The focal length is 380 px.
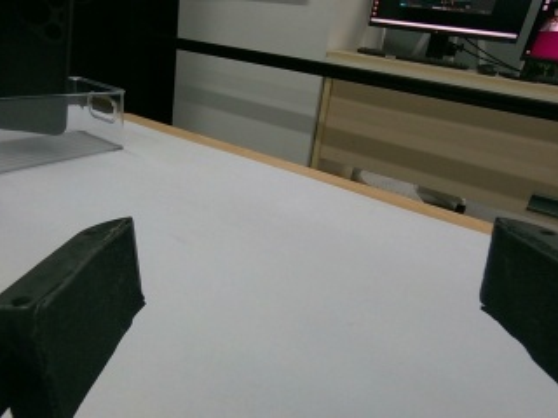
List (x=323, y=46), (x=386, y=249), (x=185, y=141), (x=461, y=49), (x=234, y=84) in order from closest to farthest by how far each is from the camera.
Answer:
(x=386, y=249)
(x=185, y=141)
(x=323, y=46)
(x=234, y=84)
(x=461, y=49)

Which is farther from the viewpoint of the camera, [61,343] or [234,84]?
[234,84]

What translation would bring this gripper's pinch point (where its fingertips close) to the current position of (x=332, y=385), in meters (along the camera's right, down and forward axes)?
(0.019, 0.085, 0.084)

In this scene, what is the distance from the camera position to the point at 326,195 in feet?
1.42

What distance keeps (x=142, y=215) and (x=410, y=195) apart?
5.847ft

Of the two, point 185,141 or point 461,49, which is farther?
point 461,49

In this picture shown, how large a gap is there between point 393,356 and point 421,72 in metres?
1.27

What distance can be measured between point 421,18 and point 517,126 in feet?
2.25

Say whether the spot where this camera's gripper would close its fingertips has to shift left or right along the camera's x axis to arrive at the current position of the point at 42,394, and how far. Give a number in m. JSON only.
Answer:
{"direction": "left", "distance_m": 0.047}

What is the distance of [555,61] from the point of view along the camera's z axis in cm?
141.0

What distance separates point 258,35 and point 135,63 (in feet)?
1.63

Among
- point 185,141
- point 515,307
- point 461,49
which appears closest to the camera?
point 515,307

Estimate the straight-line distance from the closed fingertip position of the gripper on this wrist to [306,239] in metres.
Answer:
0.23

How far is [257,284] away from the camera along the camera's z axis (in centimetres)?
26.5

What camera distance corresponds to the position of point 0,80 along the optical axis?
16.16 inches

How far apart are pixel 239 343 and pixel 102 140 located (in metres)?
0.35

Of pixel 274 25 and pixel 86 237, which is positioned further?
pixel 274 25

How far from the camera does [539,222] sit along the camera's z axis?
1.27 meters

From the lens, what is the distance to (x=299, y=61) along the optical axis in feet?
3.88

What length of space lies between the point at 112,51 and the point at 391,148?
1.09 meters

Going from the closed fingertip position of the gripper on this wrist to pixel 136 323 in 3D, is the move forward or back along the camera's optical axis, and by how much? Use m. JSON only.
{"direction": "forward", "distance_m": 0.103}

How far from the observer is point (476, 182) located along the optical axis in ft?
4.39

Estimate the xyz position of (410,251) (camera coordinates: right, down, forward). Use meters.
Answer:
(0.117, 0.038, 0.339)

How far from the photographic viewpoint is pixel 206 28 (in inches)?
64.30

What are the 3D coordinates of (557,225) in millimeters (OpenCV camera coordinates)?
(918, 55, 1248)

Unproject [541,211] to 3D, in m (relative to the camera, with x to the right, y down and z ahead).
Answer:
(0.874, 0.009, 1.261)

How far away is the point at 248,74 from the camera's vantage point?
1613mm
